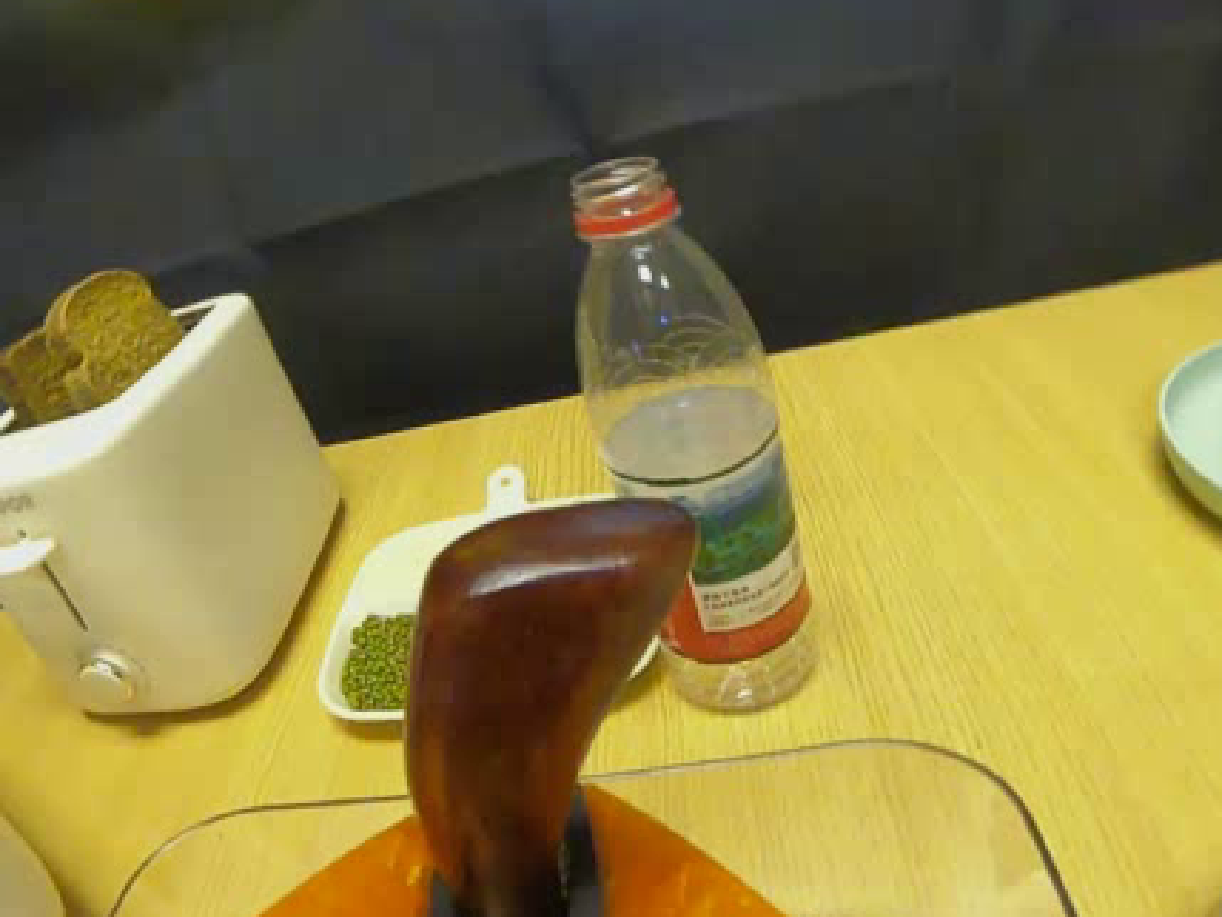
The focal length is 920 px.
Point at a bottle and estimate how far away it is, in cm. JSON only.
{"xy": [673, 360], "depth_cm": 26.4}
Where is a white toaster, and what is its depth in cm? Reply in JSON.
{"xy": [141, 511], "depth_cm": 35.6}
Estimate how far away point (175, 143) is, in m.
0.668
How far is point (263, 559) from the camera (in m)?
0.430
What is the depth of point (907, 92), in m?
0.598
